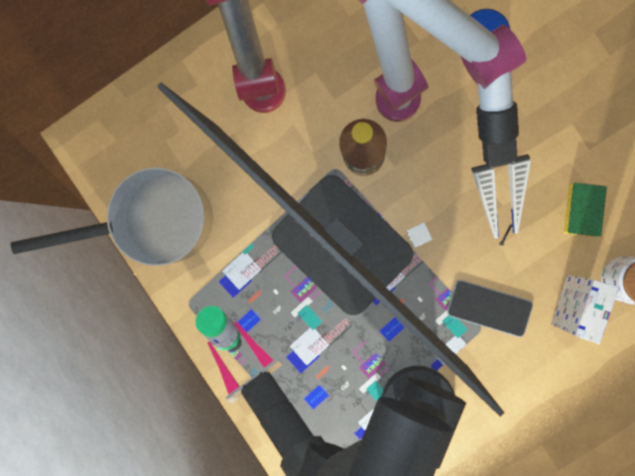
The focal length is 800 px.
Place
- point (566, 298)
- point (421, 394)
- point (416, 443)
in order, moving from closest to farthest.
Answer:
1. point (416, 443)
2. point (421, 394)
3. point (566, 298)

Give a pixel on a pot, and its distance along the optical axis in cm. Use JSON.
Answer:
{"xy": [146, 219], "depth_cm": 146.9}

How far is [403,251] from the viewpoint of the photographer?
4.693ft

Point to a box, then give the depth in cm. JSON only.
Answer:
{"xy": [584, 307], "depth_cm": 125.0}

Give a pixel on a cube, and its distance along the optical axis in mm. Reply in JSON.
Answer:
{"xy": [419, 235], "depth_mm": 1406}

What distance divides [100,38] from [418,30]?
3.876 ft

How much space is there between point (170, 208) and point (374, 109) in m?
0.415

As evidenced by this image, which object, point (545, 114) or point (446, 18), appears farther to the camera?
point (545, 114)

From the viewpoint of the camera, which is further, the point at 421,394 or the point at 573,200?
the point at 573,200

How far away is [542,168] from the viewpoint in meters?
1.426

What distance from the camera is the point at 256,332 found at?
145.8cm

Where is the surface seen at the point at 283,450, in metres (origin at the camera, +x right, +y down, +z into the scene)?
(-0.051, 0.319, 1.198)

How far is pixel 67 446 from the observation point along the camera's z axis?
133.4 centimetres

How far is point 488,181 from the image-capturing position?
118.5cm

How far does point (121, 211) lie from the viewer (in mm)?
1444

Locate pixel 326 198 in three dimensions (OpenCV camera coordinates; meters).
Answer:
(0.017, -0.071, 1.440)

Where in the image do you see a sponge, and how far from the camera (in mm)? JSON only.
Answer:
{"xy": [585, 209], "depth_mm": 1387}

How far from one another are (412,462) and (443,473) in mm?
509

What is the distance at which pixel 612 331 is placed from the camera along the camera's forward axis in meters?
1.417

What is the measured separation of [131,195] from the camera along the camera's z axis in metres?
1.465

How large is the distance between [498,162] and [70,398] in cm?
86.8
